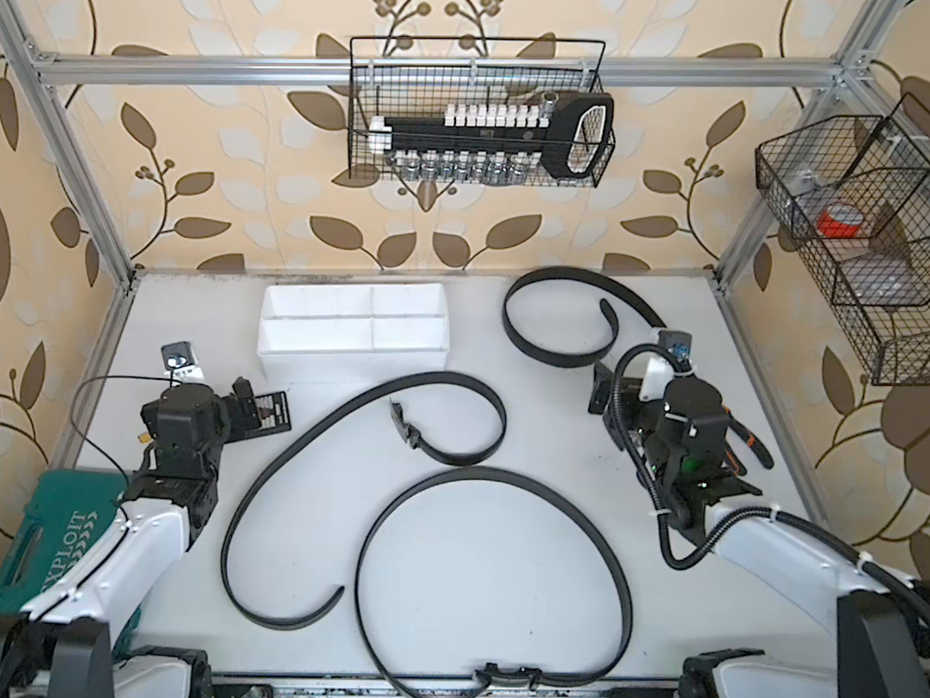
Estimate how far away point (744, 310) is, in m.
1.24
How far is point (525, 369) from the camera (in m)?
1.09
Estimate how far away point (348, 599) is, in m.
0.84
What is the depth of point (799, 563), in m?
0.52
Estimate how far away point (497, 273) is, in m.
1.23
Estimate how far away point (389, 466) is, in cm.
97.9
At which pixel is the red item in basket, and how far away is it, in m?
(846, 230), 0.833 m
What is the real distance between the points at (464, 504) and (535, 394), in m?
0.23
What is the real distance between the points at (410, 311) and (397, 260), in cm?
13.4
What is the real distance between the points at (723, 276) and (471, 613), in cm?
83.7
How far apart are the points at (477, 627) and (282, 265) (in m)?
0.75
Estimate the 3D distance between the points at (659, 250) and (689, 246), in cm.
5.3
